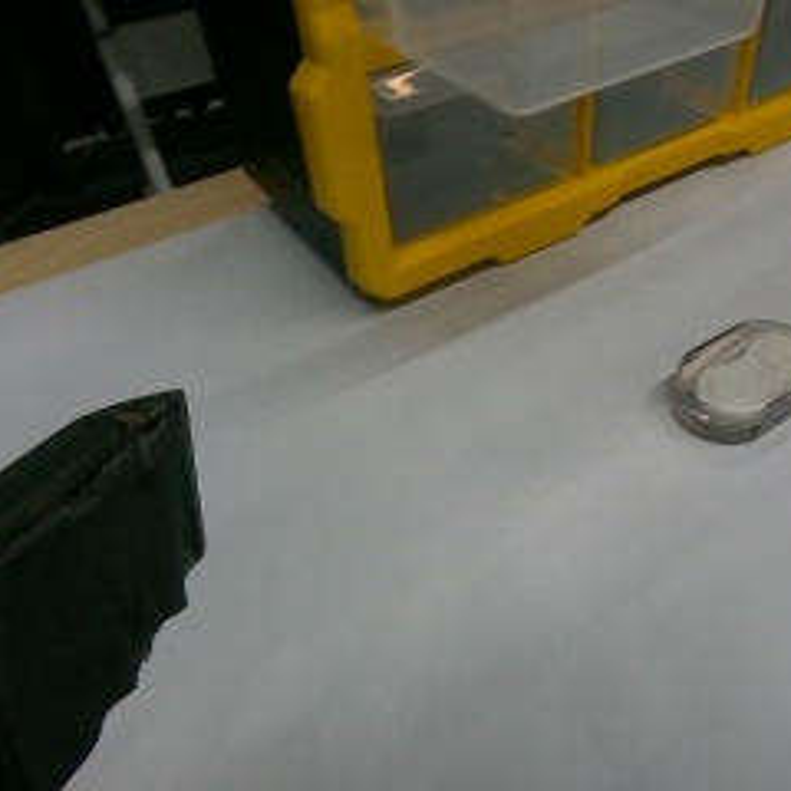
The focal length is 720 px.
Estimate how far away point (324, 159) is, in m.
0.279
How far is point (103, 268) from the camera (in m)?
0.380
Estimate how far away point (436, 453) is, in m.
0.278
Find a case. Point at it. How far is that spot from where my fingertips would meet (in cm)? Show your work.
Where the fingertips would meet: at (545, 443), depth ≈ 11.4 cm
Case: at (746, 380), depth ≈ 27.4 cm
Forward = object depth − fingertip depth = 27.4 − 11.4 = 16.0 cm
Right of the fingertips ≈ 9.1 cm
Down from the fingertips ≈ -1.3 cm
Total distance = √(forward² + right² + down²) = √(16.0² + 9.1² + (-1.3)²) = 18.5 cm
